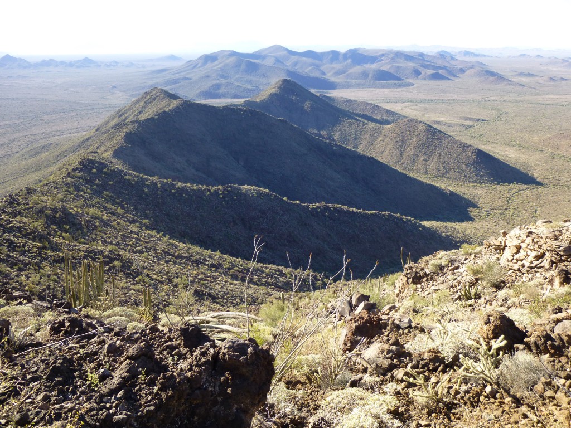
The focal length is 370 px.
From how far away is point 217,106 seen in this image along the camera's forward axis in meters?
42.8

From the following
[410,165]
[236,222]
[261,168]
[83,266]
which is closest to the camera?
[83,266]

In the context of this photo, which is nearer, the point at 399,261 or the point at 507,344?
the point at 507,344

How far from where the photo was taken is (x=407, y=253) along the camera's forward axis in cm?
2409

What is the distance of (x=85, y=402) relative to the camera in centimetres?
291

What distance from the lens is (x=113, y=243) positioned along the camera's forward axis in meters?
15.6

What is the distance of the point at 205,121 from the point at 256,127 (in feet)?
18.1

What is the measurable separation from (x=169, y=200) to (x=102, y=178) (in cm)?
395

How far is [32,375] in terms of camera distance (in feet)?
10.3

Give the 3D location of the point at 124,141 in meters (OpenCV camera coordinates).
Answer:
(-12.93, -5.83, 29.78)

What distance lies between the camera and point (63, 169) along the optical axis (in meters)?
21.6

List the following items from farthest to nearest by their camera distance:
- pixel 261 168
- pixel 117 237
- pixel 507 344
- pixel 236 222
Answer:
pixel 261 168
pixel 236 222
pixel 117 237
pixel 507 344

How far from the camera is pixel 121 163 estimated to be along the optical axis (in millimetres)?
26234

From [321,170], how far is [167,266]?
25.0 meters

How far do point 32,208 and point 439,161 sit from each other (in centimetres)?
4676

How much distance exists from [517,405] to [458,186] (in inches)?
1765

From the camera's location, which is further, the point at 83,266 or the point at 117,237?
the point at 117,237

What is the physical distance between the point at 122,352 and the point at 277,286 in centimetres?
1319

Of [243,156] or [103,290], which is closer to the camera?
[103,290]

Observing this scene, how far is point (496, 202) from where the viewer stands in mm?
39031

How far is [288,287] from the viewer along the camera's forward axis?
16.5 meters

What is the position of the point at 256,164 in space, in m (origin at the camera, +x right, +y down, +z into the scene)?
(-2.90, -4.88, 36.81)

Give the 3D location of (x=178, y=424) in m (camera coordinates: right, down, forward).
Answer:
(-0.88, 1.74, 3.06)
